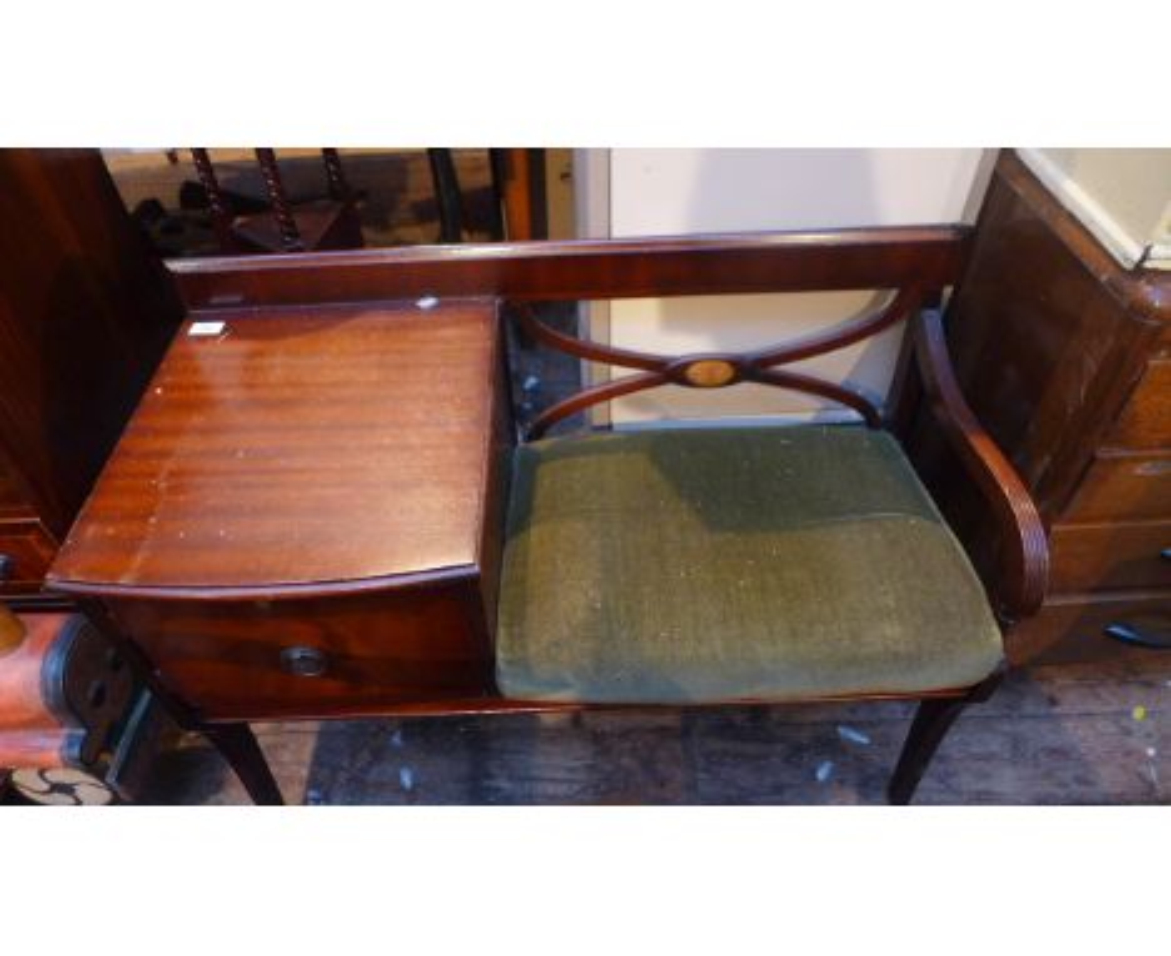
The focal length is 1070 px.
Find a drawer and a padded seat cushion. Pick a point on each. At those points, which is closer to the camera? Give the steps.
Drawer: at (316, 651), depth ≈ 105.8 cm
Padded seat cushion: at (731, 571), depth ≈ 117.1 cm
Compare the depths: 105.8 < 117.1
Answer: drawer
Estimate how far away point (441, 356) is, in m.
1.192
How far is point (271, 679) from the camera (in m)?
1.097
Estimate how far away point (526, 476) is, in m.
1.314
